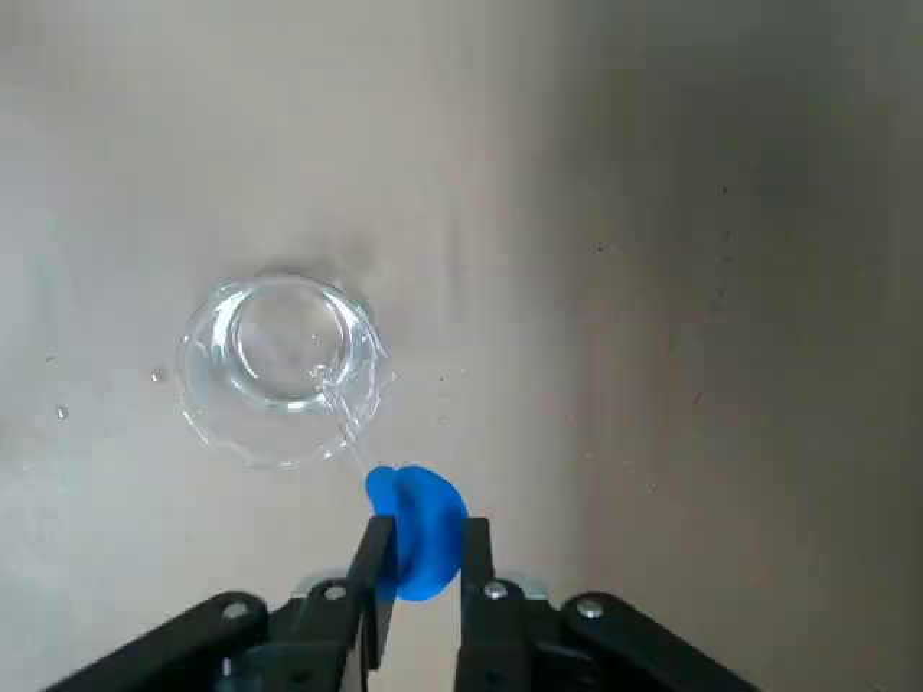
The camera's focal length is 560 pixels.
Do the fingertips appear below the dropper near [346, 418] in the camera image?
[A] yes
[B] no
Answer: A
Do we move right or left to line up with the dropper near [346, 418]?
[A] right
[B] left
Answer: B
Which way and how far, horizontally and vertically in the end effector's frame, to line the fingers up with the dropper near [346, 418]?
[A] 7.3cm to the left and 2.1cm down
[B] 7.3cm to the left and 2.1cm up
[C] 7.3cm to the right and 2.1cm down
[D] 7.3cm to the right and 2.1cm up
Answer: A
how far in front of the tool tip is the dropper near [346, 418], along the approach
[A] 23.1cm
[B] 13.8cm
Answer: A
